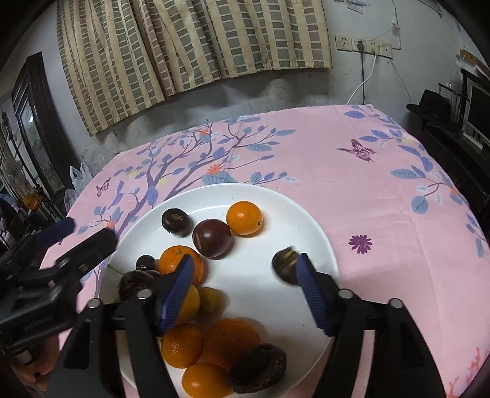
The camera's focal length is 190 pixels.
**Find the distance between the large orange at (244,216) and the plate at (274,306). [mm] Use a full sentence.**
distance from the large orange at (244,216) to the plate at (274,306) is roughly 94 millimeters

**From this photo, how wide is the large orange at (244,216)? [mm] Use a full sentence.**
The width of the large orange at (244,216) is 38 millimeters.

**As seen in the photo, which lies farther from the camera: the large orange at (244,216) or the plate? Use a full sentence.**
Comparing the large orange at (244,216) with the plate, the object at greater depth is the large orange.

